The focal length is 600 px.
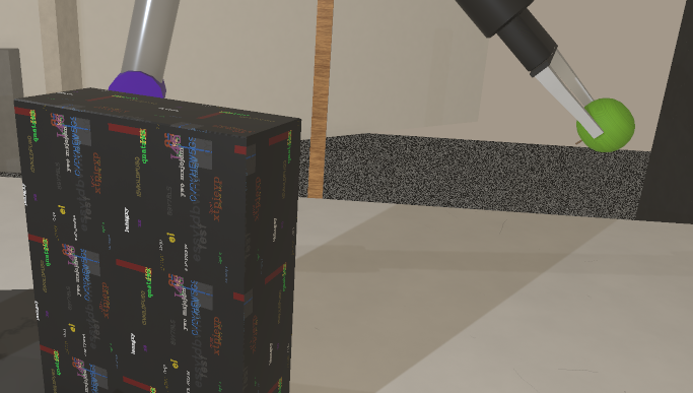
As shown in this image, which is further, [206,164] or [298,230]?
[298,230]

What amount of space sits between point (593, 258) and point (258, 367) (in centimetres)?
52.8

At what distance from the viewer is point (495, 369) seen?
0.504 meters

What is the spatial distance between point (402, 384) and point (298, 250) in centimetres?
26.5

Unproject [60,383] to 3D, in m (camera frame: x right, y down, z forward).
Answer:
(-0.197, 0.129, 0.404)

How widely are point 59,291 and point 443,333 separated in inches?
13.01

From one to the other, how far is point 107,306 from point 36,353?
6.16 inches

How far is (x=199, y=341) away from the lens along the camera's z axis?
0.343 m

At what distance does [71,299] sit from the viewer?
376 mm

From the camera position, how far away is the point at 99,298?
36.5 centimetres

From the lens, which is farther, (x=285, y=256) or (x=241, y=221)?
(x=285, y=256)

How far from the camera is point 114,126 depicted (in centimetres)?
32.4

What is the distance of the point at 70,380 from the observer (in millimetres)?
399

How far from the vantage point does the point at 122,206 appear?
337mm

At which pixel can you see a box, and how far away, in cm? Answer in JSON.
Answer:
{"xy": [162, 259], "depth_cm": 33.6}

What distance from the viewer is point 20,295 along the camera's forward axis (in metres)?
0.554

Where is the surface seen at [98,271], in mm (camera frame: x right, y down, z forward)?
(-151, 46, 359)

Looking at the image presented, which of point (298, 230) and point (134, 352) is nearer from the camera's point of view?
point (134, 352)
